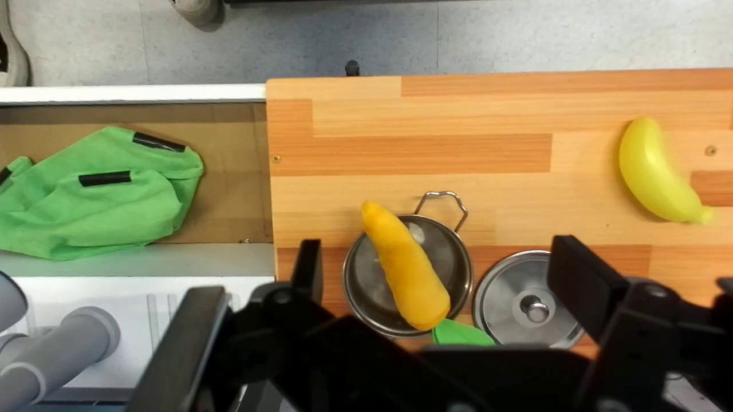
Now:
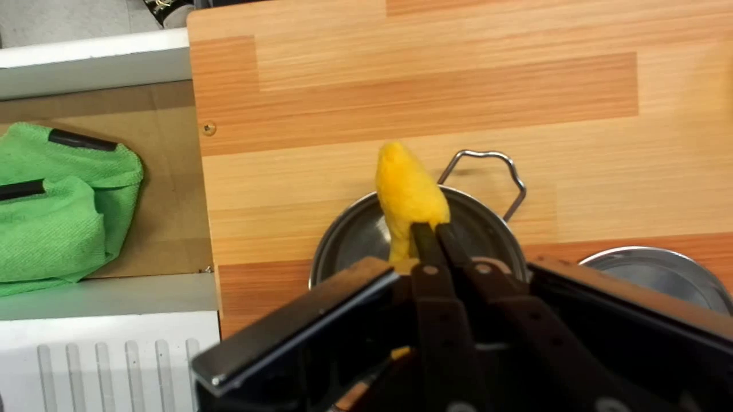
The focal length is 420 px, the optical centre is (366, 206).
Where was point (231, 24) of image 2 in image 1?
[296, 90]
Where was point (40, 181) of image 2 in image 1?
[127, 172]
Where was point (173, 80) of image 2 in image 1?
[231, 103]
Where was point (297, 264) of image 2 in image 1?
[332, 250]
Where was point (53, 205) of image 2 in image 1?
[135, 190]
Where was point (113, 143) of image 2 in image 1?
[182, 145]
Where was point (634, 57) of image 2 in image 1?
[550, 136]
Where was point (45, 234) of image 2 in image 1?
[136, 214]
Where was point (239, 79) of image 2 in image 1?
[299, 127]
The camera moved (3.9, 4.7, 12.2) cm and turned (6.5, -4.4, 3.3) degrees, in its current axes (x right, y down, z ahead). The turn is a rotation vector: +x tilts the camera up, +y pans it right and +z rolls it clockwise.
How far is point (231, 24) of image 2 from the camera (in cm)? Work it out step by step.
In image 1: (296, 90)
Lens distortion: small
Corrected for the turn = (296, 90) rotated by (-6.5, 4.4, -3.3) degrees = (325, 144)
Disparity in y = 144 − 24 = 120 px
Pixels from centre = 144 − 206 = -62 px
Depth = (focal length × move down − pixels from centre × move ahead) ÷ disparity = (420 × 4.7 − (-62) × 12.2) ÷ 120 = (1974 − (-756.4)) ÷ 120 = 2730.4 ÷ 120 = 22.8 cm
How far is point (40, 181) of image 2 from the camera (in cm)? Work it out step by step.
In image 1: (127, 172)
Lens distortion: small
Corrected for the turn = (127, 172) rotated by (-6.5, 4.4, -3.3) degrees = (168, 232)
Disparity in x = 168 − 40 = 128 px
Pixels from centre = 168 − 366 = -198 px
Depth = (focal length × move right − pixels from centre × move ahead) ÷ disparity = (420 × 3.9 − (-198) × 12.2) ÷ 128 = (1638 − (-2415.6)) ÷ 128 = 4053.6 ÷ 128 = 31.7 cm
